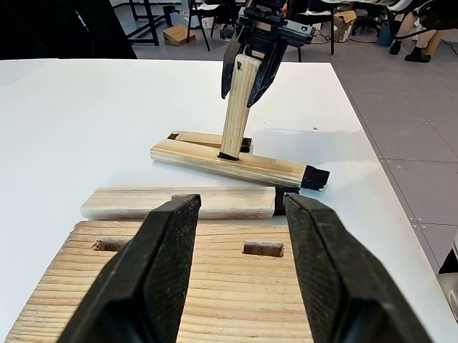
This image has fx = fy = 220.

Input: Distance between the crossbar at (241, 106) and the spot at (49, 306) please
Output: 24.7cm
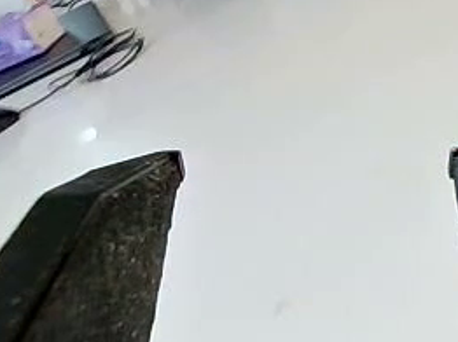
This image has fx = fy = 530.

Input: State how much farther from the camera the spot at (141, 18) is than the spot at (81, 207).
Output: 86.9cm
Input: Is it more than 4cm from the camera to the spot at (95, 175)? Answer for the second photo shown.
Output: yes
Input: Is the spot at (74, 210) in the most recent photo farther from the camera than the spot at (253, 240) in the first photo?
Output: no
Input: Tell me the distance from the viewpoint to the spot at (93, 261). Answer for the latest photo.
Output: 7.3cm
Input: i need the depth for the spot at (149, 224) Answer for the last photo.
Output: 9.1cm
